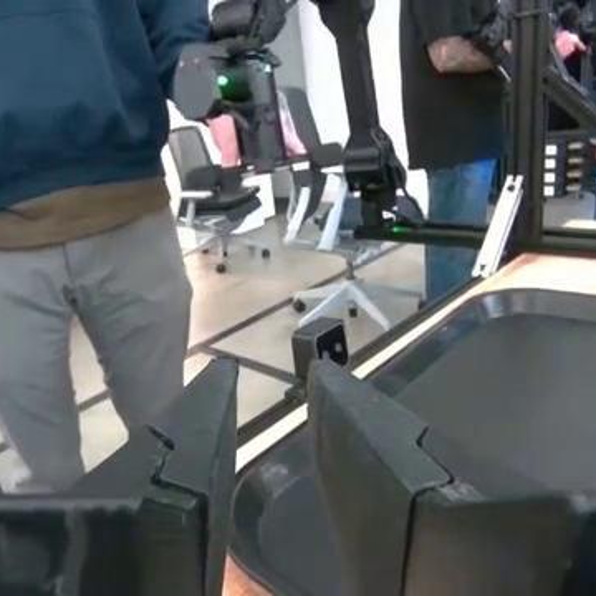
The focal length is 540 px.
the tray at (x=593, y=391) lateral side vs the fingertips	Right.
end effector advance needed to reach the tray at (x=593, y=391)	26 centimetres.
